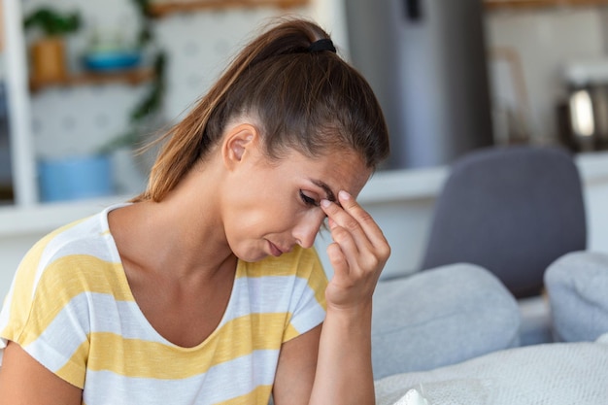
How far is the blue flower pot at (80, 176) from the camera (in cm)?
406.6
